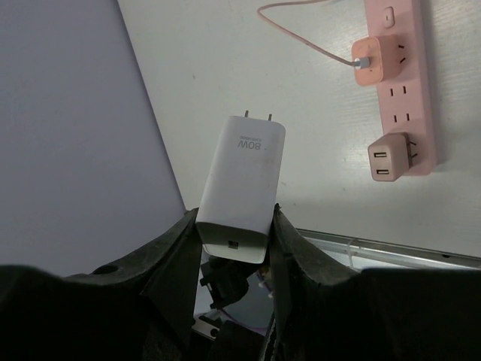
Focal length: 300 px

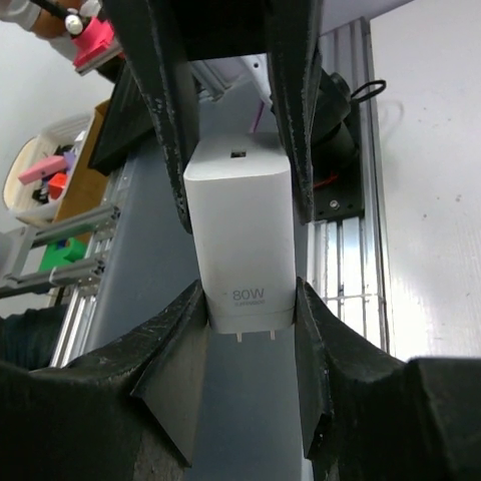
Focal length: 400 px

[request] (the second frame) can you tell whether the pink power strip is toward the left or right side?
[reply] left
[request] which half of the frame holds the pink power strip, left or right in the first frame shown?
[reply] right
